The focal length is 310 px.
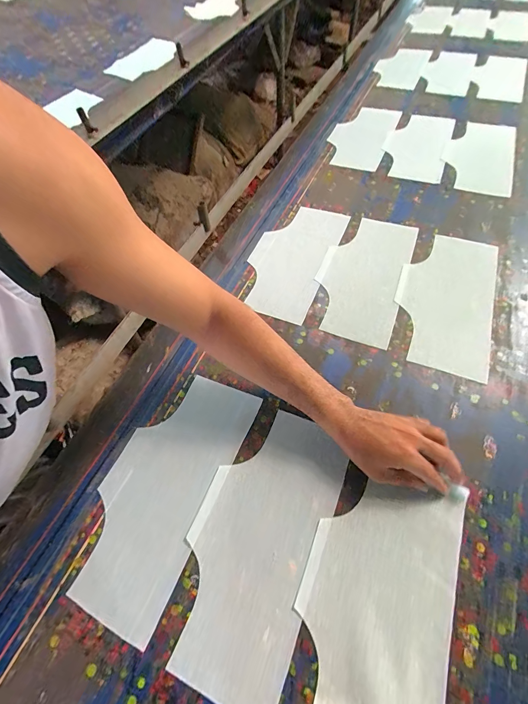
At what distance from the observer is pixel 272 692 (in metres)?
0.33

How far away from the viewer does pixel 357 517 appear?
1.335ft

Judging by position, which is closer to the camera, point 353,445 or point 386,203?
point 353,445

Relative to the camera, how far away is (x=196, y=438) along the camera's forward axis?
0.48 meters

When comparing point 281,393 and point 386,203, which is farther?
point 386,203

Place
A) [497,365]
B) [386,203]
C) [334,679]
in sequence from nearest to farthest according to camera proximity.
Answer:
[334,679] → [497,365] → [386,203]

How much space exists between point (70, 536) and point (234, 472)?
23.4 cm

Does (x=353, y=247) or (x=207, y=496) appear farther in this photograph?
(x=353, y=247)

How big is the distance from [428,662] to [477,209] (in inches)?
31.73

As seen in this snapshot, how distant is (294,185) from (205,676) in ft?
2.99

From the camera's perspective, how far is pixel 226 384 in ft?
1.69

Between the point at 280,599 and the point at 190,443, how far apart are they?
0.745 ft

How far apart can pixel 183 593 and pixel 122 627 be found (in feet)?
0.25

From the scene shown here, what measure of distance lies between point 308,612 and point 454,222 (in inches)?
30.10

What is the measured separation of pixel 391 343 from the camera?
0.53 meters

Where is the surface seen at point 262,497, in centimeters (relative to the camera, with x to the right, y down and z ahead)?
(-0.3, 19.8, 42.9)

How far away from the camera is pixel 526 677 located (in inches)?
12.84

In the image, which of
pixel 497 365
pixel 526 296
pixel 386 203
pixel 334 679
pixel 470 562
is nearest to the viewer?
pixel 334 679

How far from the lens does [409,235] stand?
0.65m

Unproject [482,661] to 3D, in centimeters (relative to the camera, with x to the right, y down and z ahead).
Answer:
(23.1, 32.8, 33.3)

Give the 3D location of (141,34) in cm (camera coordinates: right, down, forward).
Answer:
(-49.8, -129.9, 128.5)

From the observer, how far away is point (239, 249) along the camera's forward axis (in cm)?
67.4

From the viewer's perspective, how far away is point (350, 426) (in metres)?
0.41
